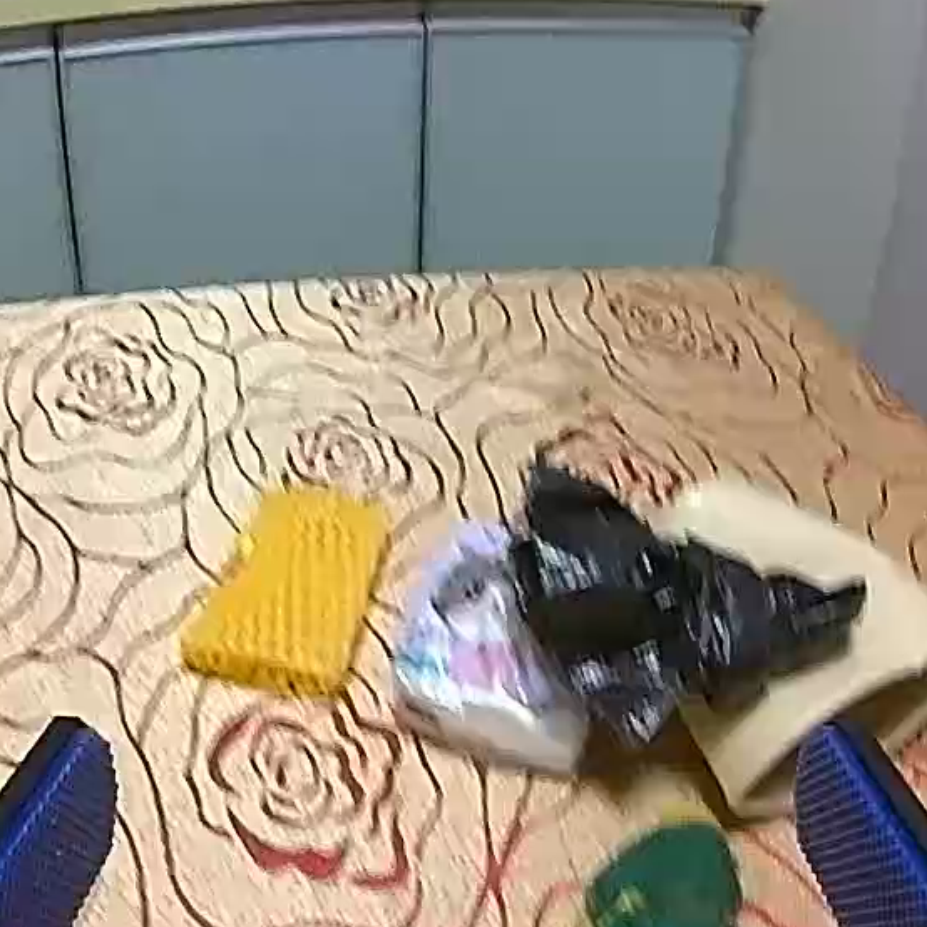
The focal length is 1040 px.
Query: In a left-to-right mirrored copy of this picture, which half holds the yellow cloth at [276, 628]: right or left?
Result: right
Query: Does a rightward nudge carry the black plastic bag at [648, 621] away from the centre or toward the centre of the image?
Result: away from the centre
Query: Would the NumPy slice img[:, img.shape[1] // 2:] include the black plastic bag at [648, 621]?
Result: yes
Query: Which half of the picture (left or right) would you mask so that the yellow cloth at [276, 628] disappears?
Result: left
